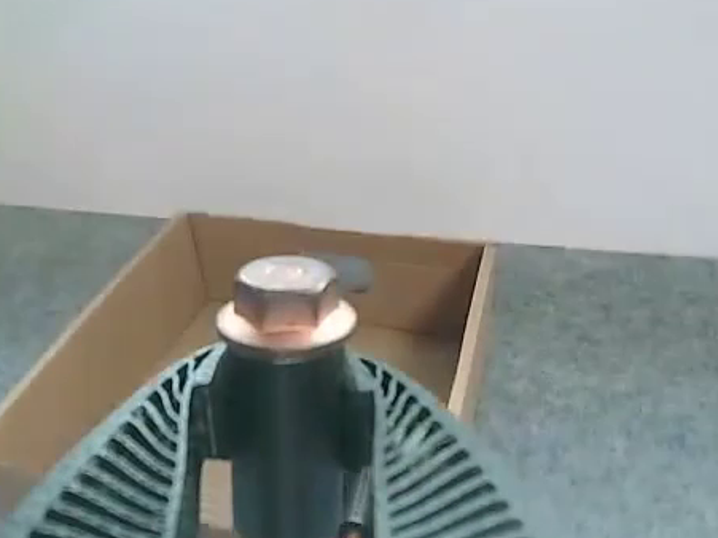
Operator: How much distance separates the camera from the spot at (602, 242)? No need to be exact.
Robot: 47 cm
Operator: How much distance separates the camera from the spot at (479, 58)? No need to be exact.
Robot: 42 cm
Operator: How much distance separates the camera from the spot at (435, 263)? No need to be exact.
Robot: 39 cm
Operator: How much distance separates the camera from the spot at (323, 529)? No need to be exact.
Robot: 12 cm
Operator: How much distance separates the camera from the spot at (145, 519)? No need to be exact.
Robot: 9 cm
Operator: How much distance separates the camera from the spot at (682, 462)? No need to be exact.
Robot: 34 cm
